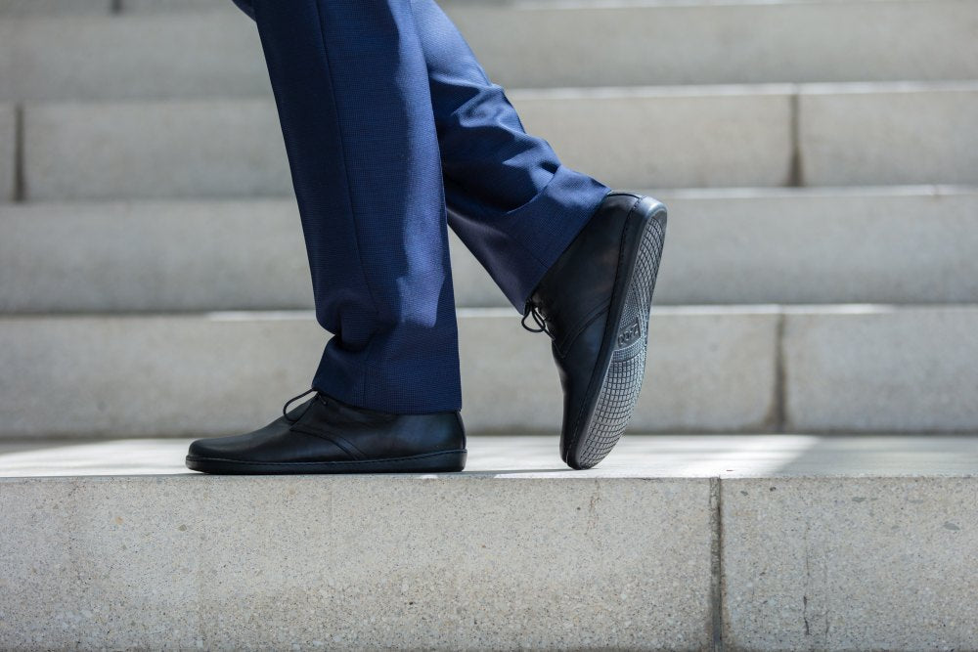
(1) depth of the patterned rubber sole @ (625, 351)
Solution: 1.68 m
(2) depth from camera for the raised black shoe @ (601, 321)
Solution: 1.68 m
(3) Give the depth of the spot at pixel (354, 398) relative to the camera.
Solution: 1.66 m
(4) Now find how far the shoe sole @ (334, 467) is from the raised black shoe @ (601, 321).
Solution: 0.31 m
(5) In this picture, how far from the camera is the shoe sole @ (334, 467)?
Solution: 1.66 m
(6) What's the z-distance of the spot at pixel (695, 512) from the camera?
Solution: 1.60 m
